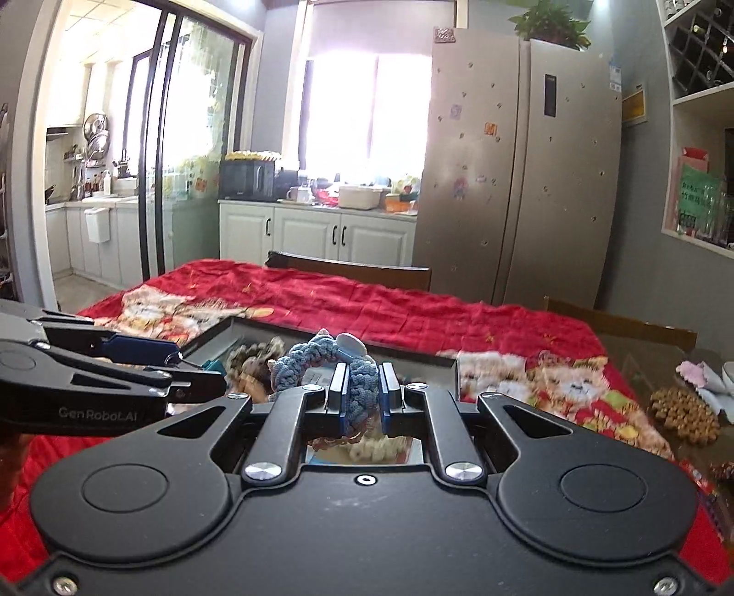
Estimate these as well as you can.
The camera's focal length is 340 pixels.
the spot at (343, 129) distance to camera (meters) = 2.3
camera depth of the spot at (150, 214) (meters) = 1.8
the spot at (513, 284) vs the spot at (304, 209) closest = spot at (513, 284)
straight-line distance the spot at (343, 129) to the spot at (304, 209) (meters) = 0.8
